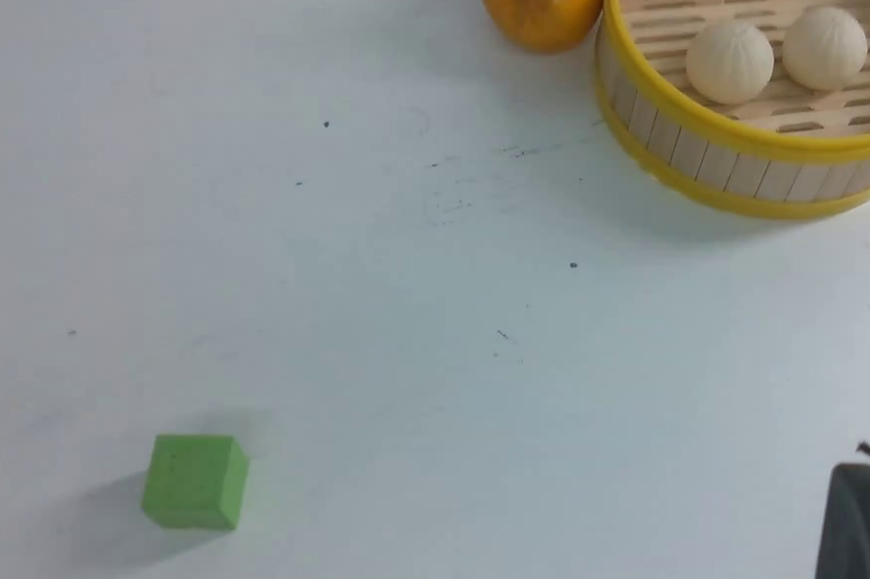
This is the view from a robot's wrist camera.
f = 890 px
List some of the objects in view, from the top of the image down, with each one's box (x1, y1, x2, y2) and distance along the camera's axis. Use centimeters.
1. white ball: [782, 7, 868, 92], 54.2 cm
2. white ball: [685, 20, 774, 105], 52.8 cm
3. green cube: [141, 435, 248, 530], 40.6 cm

